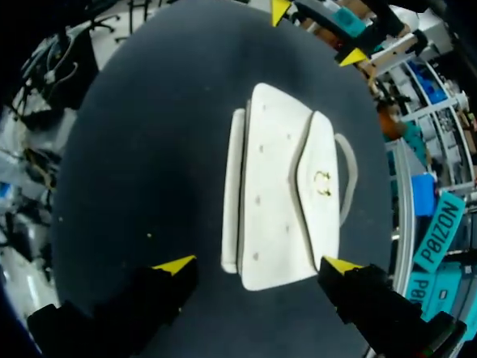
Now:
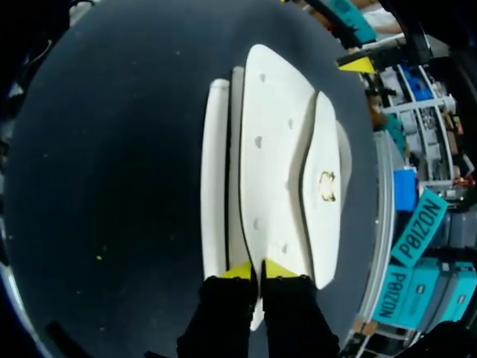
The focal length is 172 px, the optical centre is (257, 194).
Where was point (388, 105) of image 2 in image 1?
[406, 113]
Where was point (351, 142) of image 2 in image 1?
[359, 151]
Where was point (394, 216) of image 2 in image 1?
[415, 223]
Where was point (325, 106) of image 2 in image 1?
[319, 122]
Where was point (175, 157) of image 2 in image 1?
[208, 166]
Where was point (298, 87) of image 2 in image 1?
[295, 111]
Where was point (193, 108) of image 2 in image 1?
[220, 131]
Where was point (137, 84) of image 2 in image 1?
[176, 113]
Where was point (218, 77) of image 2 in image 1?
[238, 107]
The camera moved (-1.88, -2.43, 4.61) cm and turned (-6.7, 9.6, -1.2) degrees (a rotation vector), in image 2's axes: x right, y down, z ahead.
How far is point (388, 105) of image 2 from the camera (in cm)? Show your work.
Same point in image 1: (406, 113)
Lens distortion: too large to triangulate
Depth by eye ≈ 190.3 cm
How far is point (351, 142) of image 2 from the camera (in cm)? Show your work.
Same point in image 1: (359, 151)
Lens distortion: too large to triangulate
Depth by eye ≈ 29.4 cm
